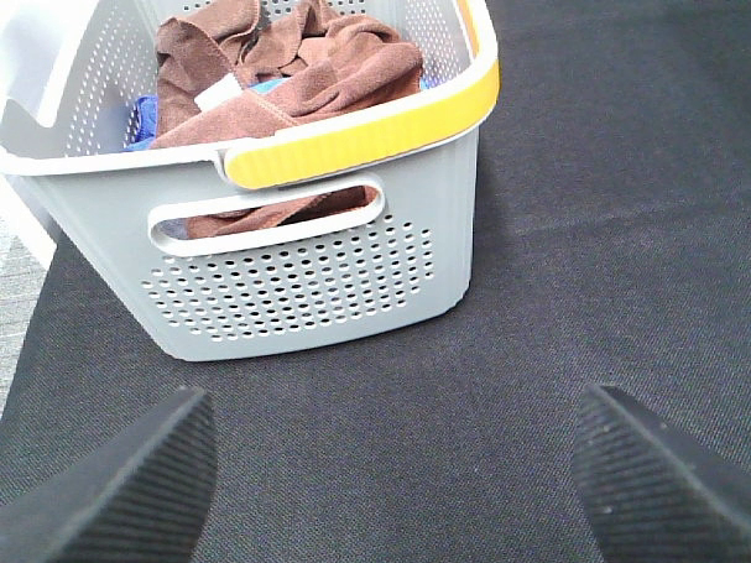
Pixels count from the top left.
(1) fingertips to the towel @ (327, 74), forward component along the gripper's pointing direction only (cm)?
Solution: 37.4 cm
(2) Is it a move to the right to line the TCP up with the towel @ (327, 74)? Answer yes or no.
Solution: No
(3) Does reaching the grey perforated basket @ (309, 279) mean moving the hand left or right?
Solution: Left
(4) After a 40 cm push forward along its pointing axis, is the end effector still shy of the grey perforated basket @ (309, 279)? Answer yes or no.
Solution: No
